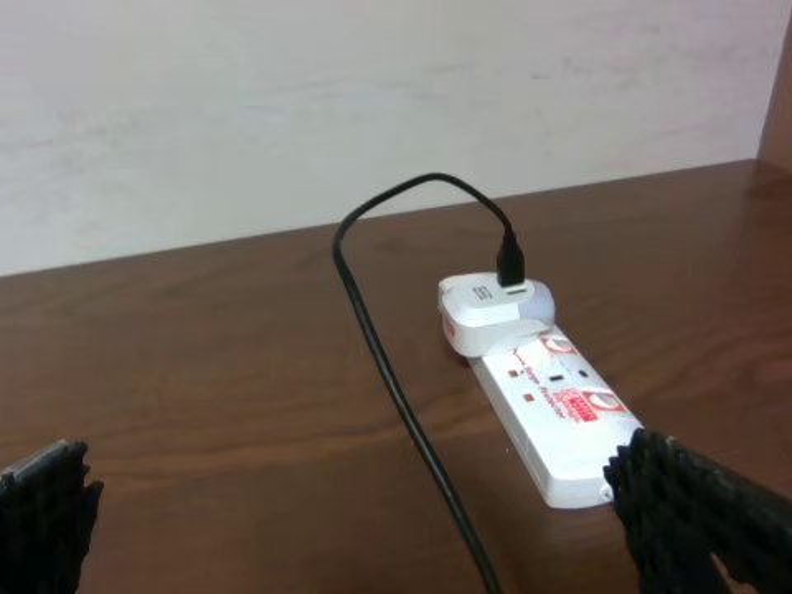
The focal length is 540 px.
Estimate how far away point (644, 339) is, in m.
0.38
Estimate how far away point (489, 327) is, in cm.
35.3
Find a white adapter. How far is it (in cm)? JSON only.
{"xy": [568, 419], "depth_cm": 28.8}
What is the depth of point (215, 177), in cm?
58.8
